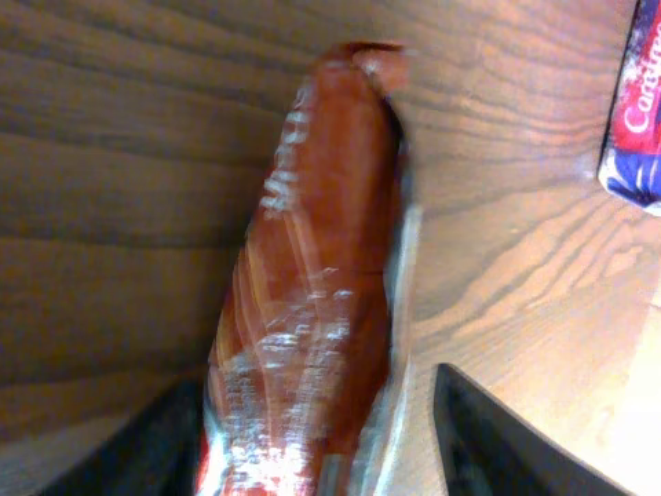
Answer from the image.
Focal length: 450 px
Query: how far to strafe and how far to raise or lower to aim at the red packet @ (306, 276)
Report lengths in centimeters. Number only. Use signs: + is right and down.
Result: (0, -3)
